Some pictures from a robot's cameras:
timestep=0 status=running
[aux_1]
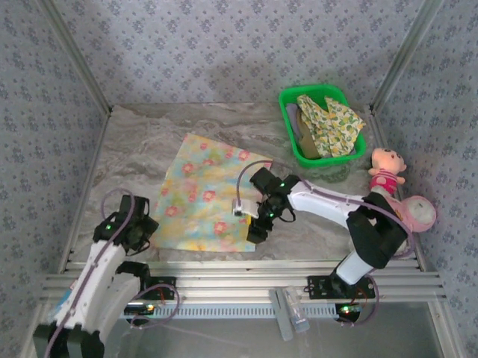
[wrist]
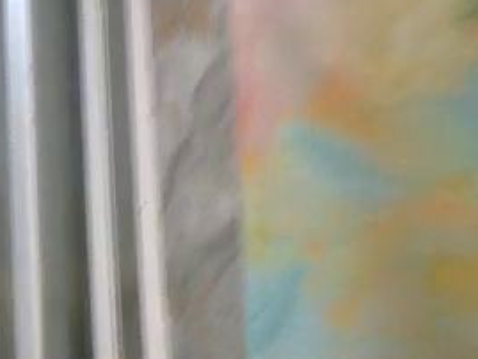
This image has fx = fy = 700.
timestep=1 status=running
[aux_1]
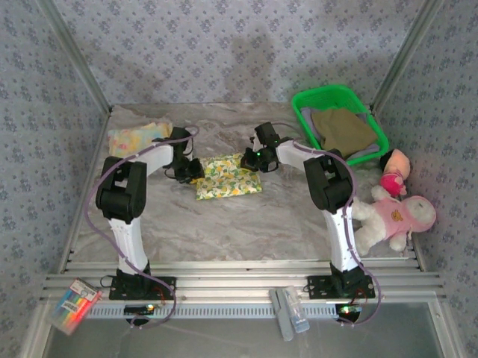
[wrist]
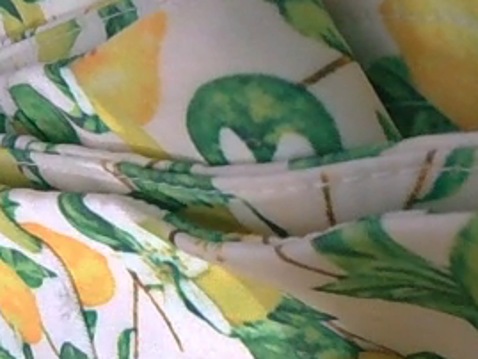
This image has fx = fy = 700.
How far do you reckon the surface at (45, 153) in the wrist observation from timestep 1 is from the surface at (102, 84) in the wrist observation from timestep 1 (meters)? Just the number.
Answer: 0.021
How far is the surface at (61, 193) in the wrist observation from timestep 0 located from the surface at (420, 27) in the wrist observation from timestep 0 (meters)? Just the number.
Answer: 0.108
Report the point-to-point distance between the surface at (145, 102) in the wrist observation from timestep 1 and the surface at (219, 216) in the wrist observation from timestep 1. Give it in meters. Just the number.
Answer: 0.017
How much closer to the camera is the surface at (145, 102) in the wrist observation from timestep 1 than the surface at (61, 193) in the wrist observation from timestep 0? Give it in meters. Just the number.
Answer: 0.110
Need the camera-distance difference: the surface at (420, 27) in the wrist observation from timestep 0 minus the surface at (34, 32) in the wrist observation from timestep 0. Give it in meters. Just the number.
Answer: -0.050
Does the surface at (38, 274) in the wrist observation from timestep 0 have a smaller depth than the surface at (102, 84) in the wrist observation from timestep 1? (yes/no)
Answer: no
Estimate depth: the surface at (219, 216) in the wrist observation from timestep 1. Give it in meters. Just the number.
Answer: 0.090
